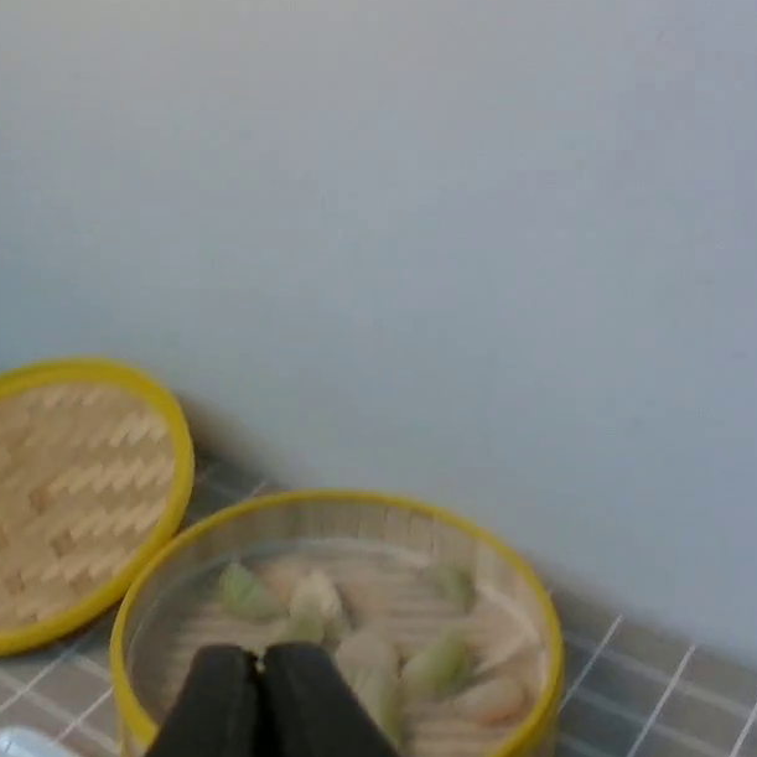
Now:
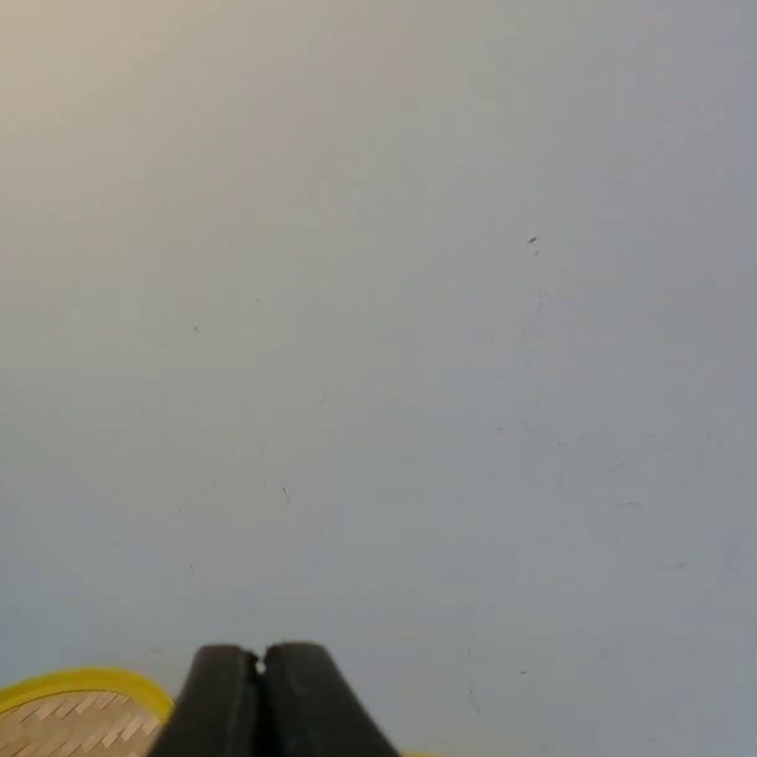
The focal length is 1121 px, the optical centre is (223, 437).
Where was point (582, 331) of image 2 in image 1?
[696, 93]
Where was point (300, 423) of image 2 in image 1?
[347, 142]
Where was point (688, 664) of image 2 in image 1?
[721, 455]
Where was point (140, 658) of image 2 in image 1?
[149, 352]
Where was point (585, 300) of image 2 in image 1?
[708, 57]
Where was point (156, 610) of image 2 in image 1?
[169, 309]
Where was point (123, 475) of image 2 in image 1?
[141, 165]
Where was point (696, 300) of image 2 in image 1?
out of view
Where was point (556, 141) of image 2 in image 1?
out of view
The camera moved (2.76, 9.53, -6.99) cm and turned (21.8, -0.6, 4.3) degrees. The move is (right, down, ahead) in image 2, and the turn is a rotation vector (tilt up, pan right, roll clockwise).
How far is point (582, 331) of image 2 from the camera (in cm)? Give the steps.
Match in image 1: (696, 93)
Lens distortion: small
Without the rotation = (696, 93) rotated by (-21.8, 0.6, -4.3) degrees = (677, 496)
Shift in y = 496 − 331 = 165 px
Pixels from centre = 496 − 437 = 59 px
Depth = (focal length × move down − pixels from centre × move ahead) / shift = (1121 × 9.53 − 59 × (-6.99)) / 165 = (10683.13 − (-412.41)) / 165 = 11095.54 / 165 = 67.2 cm
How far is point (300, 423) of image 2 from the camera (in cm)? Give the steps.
Match in image 1: (347, 142)
Lens distortion: small
Without the rotation = (347, 142) rotated by (-21.8, 0.6, -4.3) degrees = (350, 567)
Shift in y = 567 − 423 = 144 px
Pixels from centre = 567 − 437 = 130 px
Depth = (focal length × move down − pixels from centre × move ahead) / shift = (1121 × 9.53 − 130 × (-6.99)) / 144 = (10683.13 − (-908.7)) / 144 = 11591.83 / 144 = 80.5 cm
